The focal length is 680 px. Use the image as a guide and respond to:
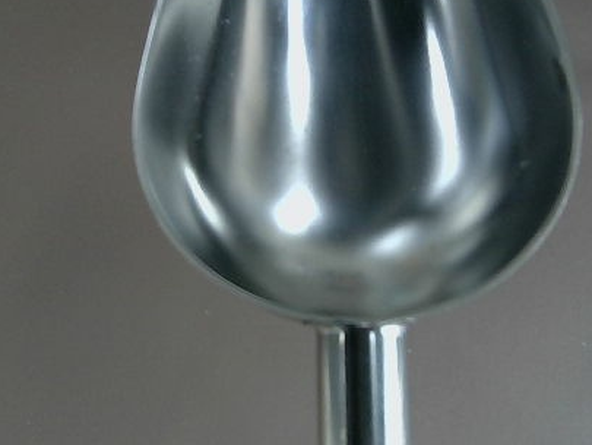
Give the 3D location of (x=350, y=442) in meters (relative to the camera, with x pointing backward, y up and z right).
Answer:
(-0.100, -0.032, 0.008)

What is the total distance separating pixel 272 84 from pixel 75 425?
28.2cm

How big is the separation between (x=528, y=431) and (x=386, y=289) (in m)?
0.27

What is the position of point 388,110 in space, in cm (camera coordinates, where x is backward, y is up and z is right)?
(-15.9, 2.7, 2.2)

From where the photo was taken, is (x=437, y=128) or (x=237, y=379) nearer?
(x=437, y=128)

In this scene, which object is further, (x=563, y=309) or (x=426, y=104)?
(x=563, y=309)

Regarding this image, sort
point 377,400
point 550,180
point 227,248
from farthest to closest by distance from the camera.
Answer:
1. point 550,180
2. point 227,248
3. point 377,400

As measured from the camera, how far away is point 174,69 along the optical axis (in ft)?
0.49

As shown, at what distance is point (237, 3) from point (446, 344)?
27.2 cm

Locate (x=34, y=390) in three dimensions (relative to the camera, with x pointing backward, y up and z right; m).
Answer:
(-0.370, -0.090, -0.141)

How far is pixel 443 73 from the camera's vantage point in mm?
164

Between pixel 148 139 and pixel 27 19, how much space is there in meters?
0.28

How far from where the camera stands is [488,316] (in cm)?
38.0

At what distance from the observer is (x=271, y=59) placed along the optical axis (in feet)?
0.50

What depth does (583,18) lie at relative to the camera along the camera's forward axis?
1.278 feet

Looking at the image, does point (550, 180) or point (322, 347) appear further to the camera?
point (550, 180)

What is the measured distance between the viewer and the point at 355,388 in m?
0.10

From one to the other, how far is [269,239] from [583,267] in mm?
286

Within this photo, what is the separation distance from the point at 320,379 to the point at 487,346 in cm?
29.3

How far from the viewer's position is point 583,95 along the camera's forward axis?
387mm

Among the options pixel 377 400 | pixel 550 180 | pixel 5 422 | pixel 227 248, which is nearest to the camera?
pixel 377 400

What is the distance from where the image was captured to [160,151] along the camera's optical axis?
0.15 m

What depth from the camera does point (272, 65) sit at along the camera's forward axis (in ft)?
0.50
